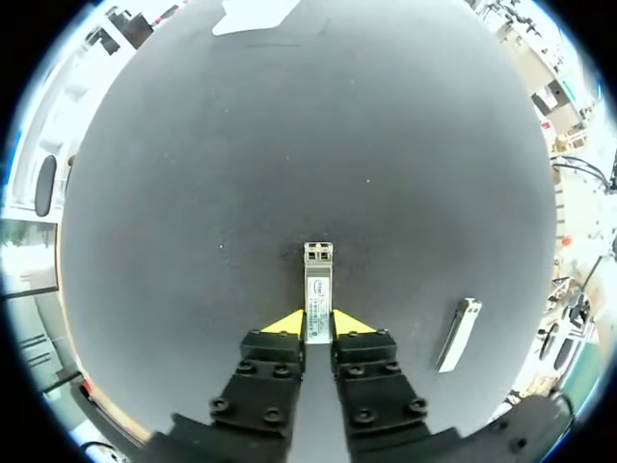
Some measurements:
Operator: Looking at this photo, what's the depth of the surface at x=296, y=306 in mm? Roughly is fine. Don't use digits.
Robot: One hundred eight millimetres.
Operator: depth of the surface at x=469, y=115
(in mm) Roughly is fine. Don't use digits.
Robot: One hundred fourteen millimetres.
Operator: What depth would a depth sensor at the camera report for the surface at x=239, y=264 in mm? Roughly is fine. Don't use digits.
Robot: One hundred eight millimetres.
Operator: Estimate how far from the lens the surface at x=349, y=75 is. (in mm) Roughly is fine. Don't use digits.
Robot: One hundred thirteen millimetres.
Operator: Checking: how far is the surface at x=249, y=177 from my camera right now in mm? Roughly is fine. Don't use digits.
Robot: One hundred ten millimetres.
